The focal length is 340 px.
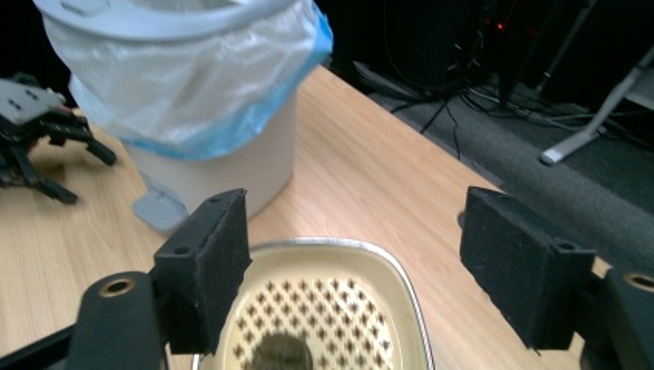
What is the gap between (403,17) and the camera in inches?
65.82

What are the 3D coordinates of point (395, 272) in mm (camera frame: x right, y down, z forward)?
(50, 64, 244)

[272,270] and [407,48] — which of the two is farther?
[407,48]

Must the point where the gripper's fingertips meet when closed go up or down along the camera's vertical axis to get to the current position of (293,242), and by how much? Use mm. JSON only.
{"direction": "down", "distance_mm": 38}

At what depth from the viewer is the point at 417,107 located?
1.86 metres

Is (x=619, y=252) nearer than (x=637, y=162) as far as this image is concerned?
Yes

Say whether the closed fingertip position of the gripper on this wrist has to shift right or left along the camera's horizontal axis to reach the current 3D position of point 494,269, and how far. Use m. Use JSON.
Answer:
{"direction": "right", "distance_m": 0.034}

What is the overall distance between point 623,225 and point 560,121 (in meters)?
0.69

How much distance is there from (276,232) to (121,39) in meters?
0.26

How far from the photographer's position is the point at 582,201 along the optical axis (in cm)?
143.3

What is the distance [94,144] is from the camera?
45.5cm

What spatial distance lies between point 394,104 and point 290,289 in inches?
68.48

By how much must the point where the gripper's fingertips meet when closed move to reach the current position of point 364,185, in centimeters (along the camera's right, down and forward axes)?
(4.5, -0.5, 36.4)

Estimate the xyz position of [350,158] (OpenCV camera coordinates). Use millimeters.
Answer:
(37, -41, 513)

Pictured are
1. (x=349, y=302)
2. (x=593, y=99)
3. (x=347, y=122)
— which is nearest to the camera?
(x=349, y=302)

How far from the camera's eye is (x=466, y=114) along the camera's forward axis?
1.83 meters

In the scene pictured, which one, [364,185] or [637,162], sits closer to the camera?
[364,185]

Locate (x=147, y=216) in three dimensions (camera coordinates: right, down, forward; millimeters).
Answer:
(-202, 36, 377)

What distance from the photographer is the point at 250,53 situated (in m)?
0.25

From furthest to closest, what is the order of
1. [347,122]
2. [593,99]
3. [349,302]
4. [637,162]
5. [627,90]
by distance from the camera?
1. [593,99]
2. [637,162]
3. [627,90]
4. [347,122]
5. [349,302]

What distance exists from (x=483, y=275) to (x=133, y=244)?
0.40 metres

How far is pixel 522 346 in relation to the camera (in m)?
0.34

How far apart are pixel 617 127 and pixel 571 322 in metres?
2.23

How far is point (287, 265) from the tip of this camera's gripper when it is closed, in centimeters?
15.9

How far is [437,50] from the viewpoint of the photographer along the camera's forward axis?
1674 millimetres

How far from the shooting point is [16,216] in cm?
40.4

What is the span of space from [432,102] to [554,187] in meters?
0.75
